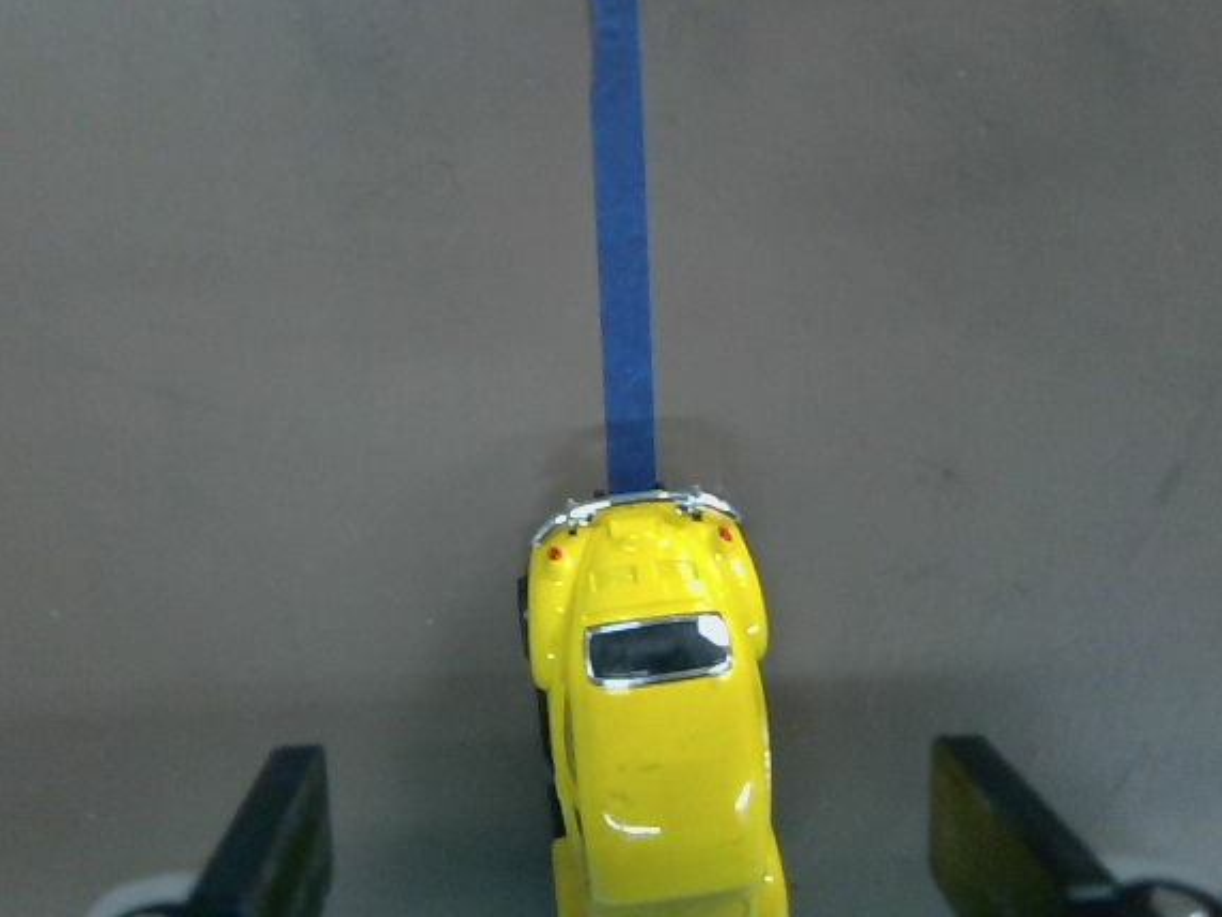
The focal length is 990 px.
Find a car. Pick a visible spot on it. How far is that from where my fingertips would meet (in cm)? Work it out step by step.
Where the fingertips would meet: at (624, 768), depth ≈ 16.0 cm
Car: at (641, 595), depth ≈ 18.2 cm
Ahead = object depth - fingertip depth = 18.2 - 16.0 = 2.2 cm
Right of the fingertips ≈ 0.5 cm
Down from the fingertips ≈ -2.4 cm
Straight-line distance = √(ahead² + right² + down²) = √(2.2² + 0.5² + (-2.4)²) = 3.3 cm
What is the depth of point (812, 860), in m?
0.224
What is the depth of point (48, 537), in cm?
20.2
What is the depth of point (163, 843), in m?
0.217
